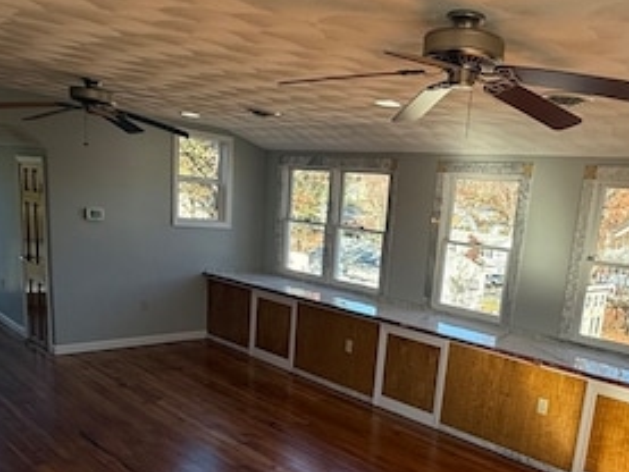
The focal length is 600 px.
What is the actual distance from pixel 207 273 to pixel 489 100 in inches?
178

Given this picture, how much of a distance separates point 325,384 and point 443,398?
147 centimetres

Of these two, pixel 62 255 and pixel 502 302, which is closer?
pixel 502 302

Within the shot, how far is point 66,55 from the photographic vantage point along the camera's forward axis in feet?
14.0

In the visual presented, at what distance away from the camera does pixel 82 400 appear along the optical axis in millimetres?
5213

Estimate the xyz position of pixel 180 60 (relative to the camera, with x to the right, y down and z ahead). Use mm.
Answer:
(-697, -950, 3920)

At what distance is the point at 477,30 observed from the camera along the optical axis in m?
2.15

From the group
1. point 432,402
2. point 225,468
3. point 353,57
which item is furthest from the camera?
point 432,402

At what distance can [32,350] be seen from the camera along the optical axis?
6.76 meters

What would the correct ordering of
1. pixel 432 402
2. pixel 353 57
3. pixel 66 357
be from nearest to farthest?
pixel 353 57
pixel 432 402
pixel 66 357

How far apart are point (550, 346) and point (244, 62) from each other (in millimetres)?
2928

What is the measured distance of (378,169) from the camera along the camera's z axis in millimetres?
6241

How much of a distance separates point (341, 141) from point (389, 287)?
4.95ft

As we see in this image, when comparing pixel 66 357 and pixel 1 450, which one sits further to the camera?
pixel 66 357

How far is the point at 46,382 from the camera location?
568 cm

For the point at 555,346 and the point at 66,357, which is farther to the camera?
the point at 66,357

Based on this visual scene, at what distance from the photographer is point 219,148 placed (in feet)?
24.4

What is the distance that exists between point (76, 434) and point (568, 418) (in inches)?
137

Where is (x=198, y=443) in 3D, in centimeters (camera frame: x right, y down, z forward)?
(-79, 151, 433)

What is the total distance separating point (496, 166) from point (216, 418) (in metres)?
3.12

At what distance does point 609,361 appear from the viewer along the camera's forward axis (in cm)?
397

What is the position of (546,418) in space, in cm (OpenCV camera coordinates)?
(166, 130, 390)

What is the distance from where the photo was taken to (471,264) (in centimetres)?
533
